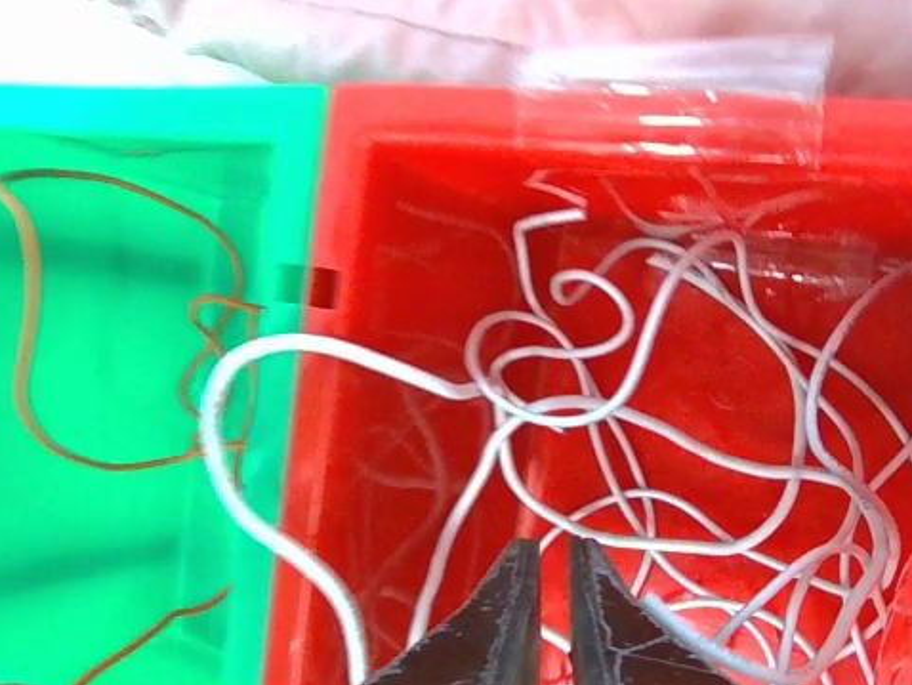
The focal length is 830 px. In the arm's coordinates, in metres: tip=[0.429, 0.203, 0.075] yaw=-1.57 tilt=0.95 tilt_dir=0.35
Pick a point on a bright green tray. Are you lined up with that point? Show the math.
Bright green tray: at (65, 550)
Where the gripper would land if it went straight down: (654, 523)
Gap right in the image ≈ -0.167 m
Gap up in the image ≈ -0.012 m
Image right, in the arm's axes = (cos(yaw), sin(yaw)) = (cos(-1.57), sin(-1.57)) = (0.001, -1.000)
Image up, in the arm's axes = (-sin(yaw), cos(yaw)) = (1.000, 0.001)
Move = gap right × image right + gap up × image up = -0.167 × (0.001, -1.000) + (-0.012) × (1.000, 0.001) = (-0.012, 0.167) m
Goal = tip + move = (0.429, 0.203) + (-0.012, 0.167) = (0.417, 0.370) m
Length of the move = √((-0.012)² + 0.167²) = 0.167 m
Lined up (within 0.02 m)? 0.167 ≥ 0.02, so no
